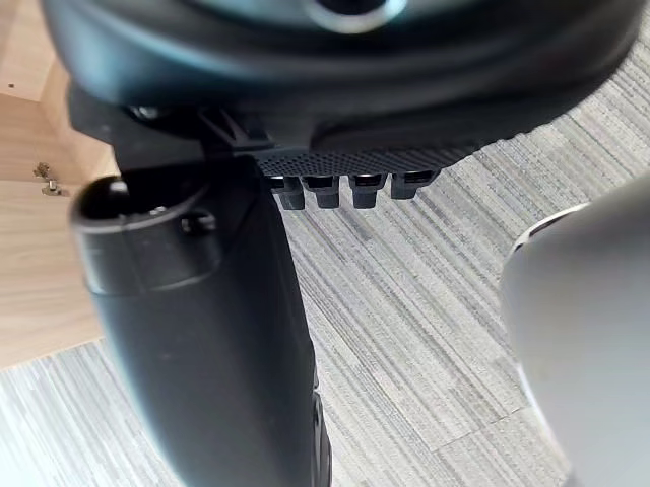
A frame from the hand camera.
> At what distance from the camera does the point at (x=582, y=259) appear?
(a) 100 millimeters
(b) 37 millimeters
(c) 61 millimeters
c
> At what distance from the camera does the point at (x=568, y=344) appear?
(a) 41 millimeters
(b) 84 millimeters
b
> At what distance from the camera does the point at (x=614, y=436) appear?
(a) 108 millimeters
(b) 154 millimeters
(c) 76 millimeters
c
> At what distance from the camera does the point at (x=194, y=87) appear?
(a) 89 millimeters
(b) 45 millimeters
b
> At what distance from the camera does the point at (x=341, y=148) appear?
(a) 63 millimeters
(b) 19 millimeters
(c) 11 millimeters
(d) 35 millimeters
a
